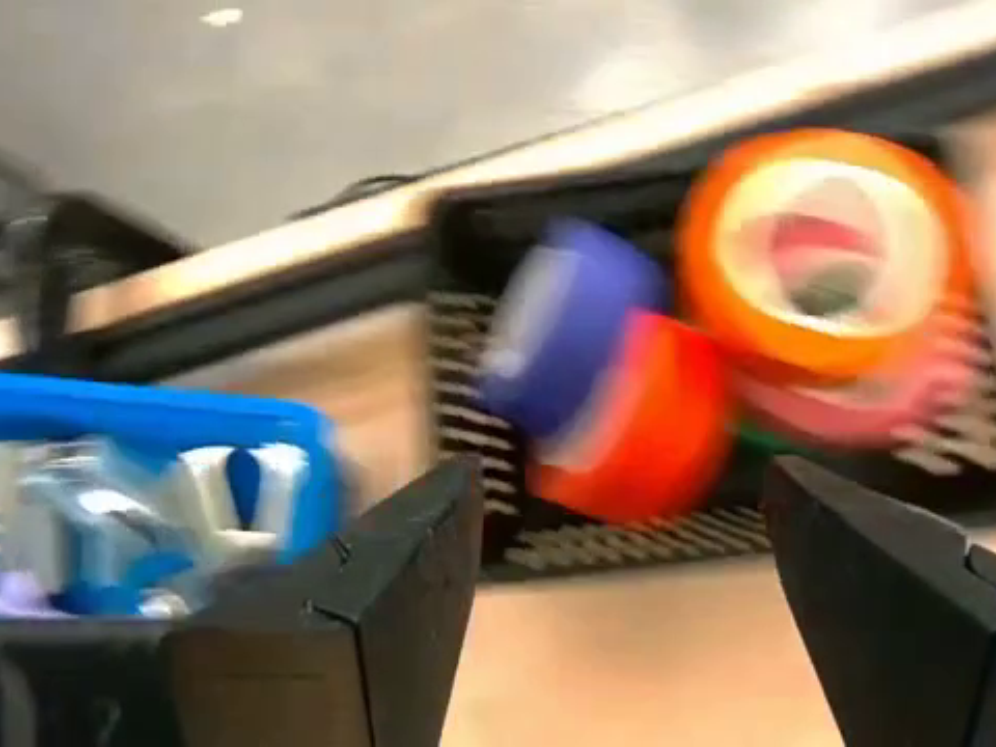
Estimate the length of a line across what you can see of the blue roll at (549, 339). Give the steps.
Physical size ≈ 6.1 cm
Edges: (494, 412), (625, 241)
Size in pixels = √((625 − 494)² + (412 − 241)²) = 215 px
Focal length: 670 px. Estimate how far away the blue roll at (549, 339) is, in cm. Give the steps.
Depth = focal length × physical size / size in pixels = 670 × 6.1 / 215 = 19.0 cm
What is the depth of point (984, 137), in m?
0.238
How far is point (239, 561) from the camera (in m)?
0.216
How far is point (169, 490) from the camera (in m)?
0.211
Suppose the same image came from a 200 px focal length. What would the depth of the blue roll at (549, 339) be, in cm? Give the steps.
Depth = focal length × physical size / size in pixels = 200 × 6.1 / 215 = 5.7 cm
